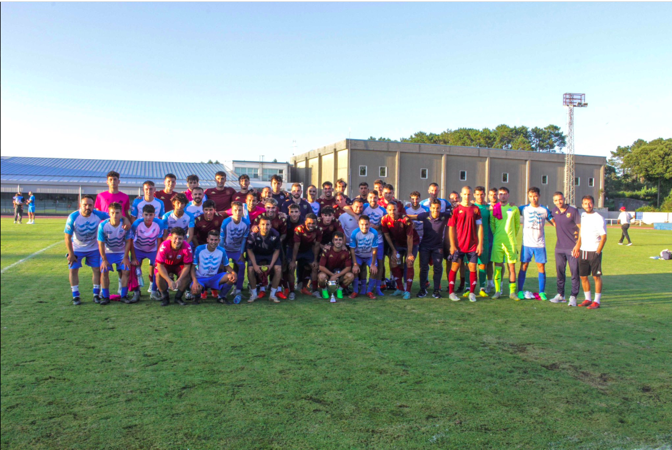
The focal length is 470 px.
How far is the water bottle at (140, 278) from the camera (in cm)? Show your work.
Endpoints: (137, 266), (142, 287)
Actual size ≈ 36.7 cm
Apparent size = √((142 - 137)² + (287 - 266)²) = 22 px
Depth = focal length × actual size / apparent size = 470 × 36.7 / 22 = 784.0 cm
